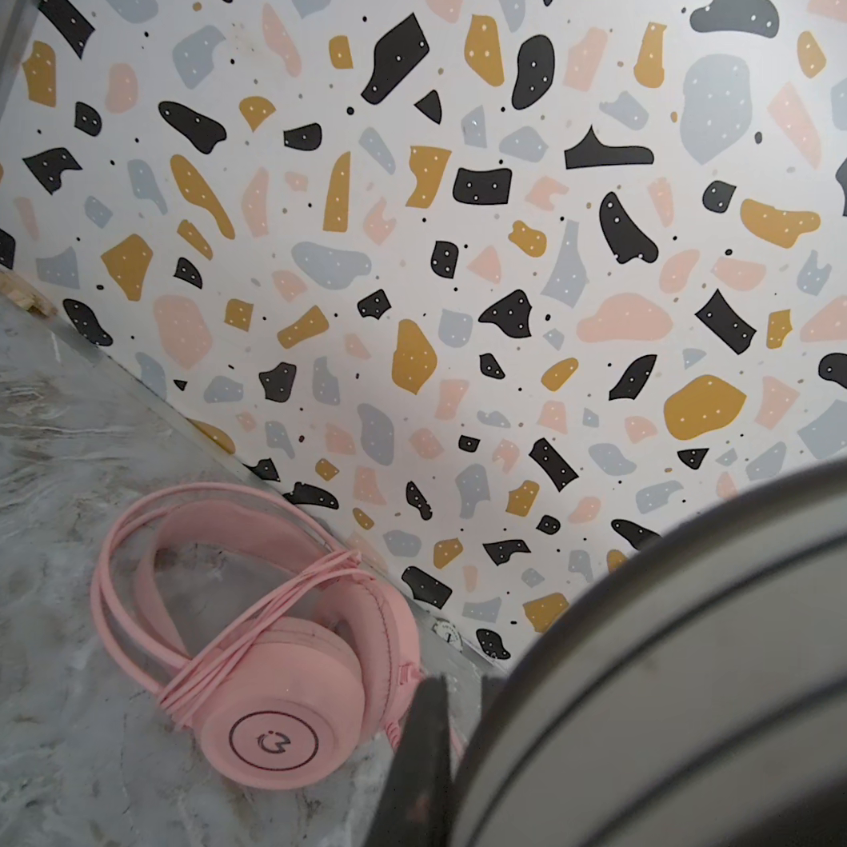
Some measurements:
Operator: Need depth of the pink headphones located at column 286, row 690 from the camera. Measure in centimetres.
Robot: 30.6
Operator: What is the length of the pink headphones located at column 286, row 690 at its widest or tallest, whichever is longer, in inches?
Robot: 9.4
